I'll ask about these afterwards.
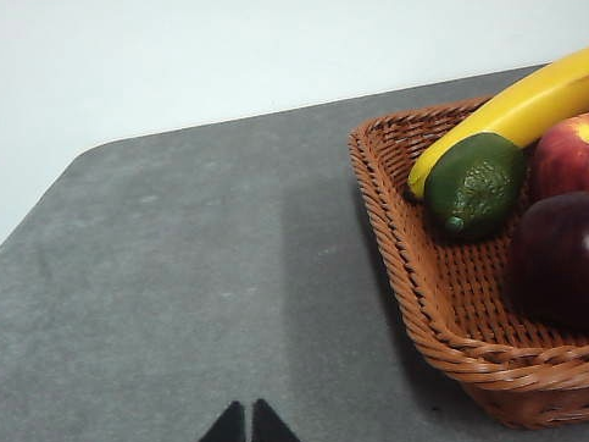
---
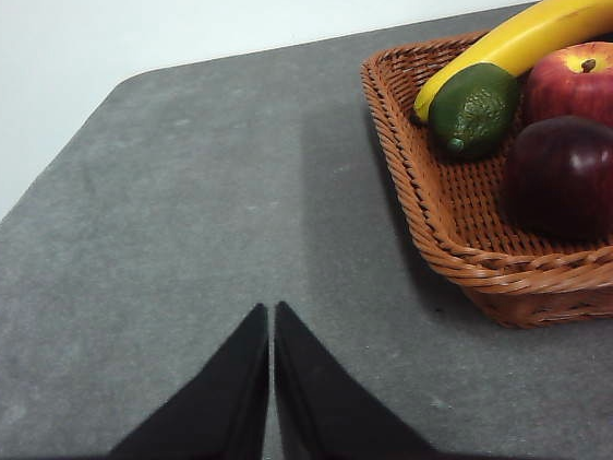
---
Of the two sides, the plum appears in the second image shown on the right.
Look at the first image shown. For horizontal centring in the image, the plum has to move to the left.
